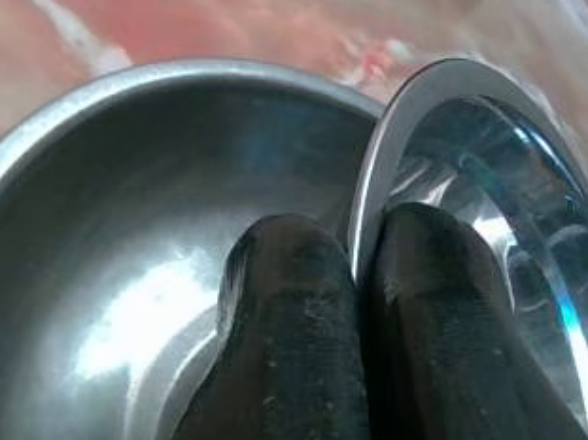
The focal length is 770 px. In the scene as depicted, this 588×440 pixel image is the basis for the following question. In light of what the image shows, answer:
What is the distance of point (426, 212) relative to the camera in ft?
0.324

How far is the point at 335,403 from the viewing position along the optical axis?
0.207 feet

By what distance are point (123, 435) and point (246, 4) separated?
0.156m

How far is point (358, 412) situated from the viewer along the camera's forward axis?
64 mm

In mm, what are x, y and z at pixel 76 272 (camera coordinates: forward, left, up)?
(151, 43, -10)

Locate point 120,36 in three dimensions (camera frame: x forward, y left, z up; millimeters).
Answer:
(209, 47, 50)

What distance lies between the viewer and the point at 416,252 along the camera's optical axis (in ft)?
0.290

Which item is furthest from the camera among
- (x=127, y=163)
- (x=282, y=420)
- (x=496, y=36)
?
(x=496, y=36)

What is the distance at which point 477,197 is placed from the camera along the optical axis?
18.1 centimetres

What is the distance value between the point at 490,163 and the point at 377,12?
0.147m

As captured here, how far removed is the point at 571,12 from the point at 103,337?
0.393 metres

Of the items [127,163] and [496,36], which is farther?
[496,36]

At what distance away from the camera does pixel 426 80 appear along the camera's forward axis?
5.28 inches

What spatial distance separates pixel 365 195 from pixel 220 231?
0.287ft

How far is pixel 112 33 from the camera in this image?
0.208 meters

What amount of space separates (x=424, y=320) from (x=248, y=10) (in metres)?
0.196

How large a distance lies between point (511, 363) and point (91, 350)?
0.331 feet

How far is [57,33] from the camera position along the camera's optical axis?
0.643 ft

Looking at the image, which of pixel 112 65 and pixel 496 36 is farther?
pixel 496 36

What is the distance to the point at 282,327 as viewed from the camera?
0.229ft

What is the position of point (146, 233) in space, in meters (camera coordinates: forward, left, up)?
(0.167, 0.032, -0.003)

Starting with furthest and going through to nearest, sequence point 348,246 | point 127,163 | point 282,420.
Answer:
point 127,163, point 348,246, point 282,420

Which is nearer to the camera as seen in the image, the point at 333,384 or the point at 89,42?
the point at 333,384
